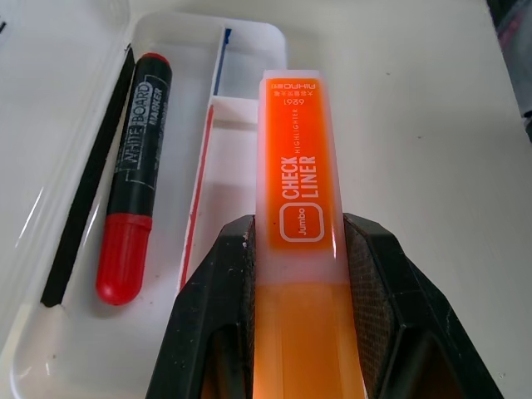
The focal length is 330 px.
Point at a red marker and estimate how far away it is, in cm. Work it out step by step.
Location: (137, 175)
Endpoints: (113, 176), (155, 182)
Size in the image = √((155 - 113)² + (182 - 176)²) = 42 px
Actual size ≈ 1.7 cm
Distance = focal length · actual size / size in the image = 330 · 1.7 / 42 = 13.4 cm
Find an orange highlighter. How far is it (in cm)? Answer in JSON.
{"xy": [297, 190], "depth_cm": 10.0}
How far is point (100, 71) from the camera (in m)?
0.158
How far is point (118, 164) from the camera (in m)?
0.140
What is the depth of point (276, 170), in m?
0.103
